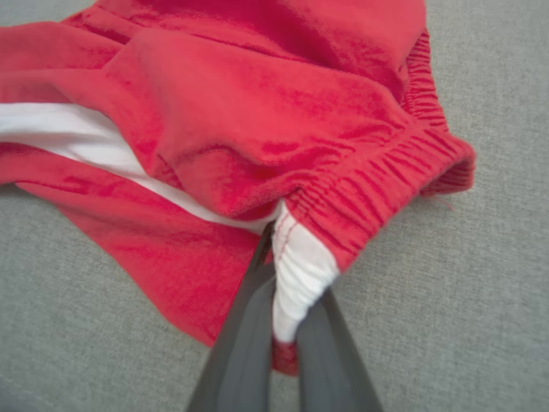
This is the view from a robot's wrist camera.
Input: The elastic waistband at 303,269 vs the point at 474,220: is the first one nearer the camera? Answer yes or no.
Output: Yes
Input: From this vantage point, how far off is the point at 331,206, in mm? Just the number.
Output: 73
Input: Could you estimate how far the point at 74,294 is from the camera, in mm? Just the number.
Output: 126
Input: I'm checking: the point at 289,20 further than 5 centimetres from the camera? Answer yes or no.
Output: Yes
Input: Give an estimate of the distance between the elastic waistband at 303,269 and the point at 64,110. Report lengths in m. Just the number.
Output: 0.144
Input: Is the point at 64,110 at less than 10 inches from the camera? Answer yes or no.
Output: Yes
